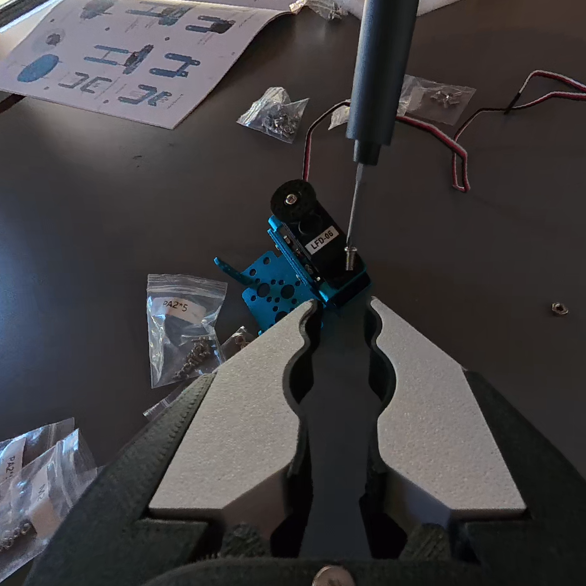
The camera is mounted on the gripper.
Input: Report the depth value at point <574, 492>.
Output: 5.5 cm.
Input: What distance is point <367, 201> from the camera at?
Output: 23.9 cm.
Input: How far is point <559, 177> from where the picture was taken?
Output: 21.3 cm.
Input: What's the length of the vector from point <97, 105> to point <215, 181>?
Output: 18.2 cm.
